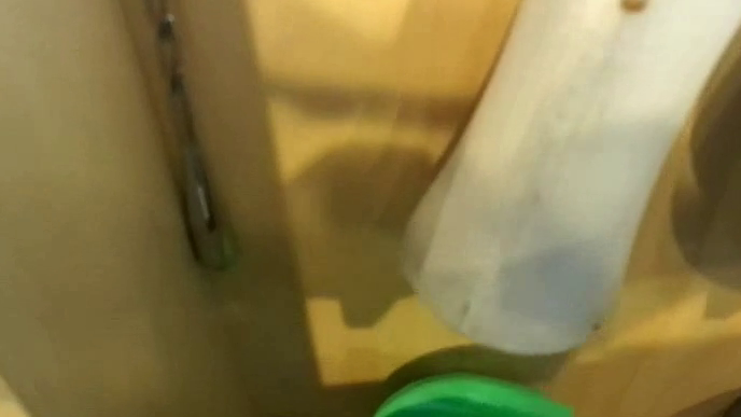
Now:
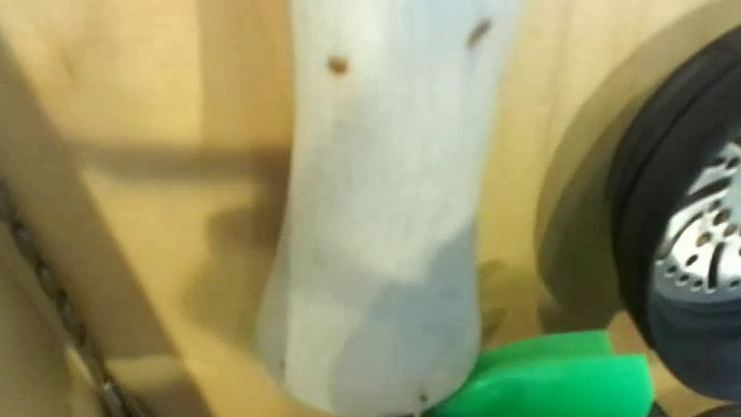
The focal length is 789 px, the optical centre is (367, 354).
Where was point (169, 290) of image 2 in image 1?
[282, 54]
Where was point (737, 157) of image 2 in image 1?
out of view
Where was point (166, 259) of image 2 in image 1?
[288, 11]
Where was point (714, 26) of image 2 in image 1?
out of view
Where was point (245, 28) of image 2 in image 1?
out of view
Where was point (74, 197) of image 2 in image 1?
out of view
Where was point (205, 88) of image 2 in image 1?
out of view
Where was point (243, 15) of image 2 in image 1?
out of view
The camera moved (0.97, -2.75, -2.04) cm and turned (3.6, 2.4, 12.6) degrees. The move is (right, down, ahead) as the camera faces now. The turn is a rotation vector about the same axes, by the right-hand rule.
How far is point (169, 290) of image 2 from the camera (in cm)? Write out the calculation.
Match in image 1: (282, 54)
Lens distortion: small
With the camera's turn undone = (282, 54) rotated by (-3.6, -2.4, -12.6) degrees = (193, 136)
Shift in y = 136 - 290 = -154 px
Pixels from centre = 136 - 354 = -218 px
Depth = (focal length * move down - pixels from centre * move ahead) / shift = (789 * (-2.75) - (-218) * (-2.04)) / (-154) = (-2169.75 - 444.72) / (-154) = -2614.47 / (-154) = 17.0 cm
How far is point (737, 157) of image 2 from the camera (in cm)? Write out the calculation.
Match in image 1: out of view, so can't triangulate
Depth: about 17.3 cm
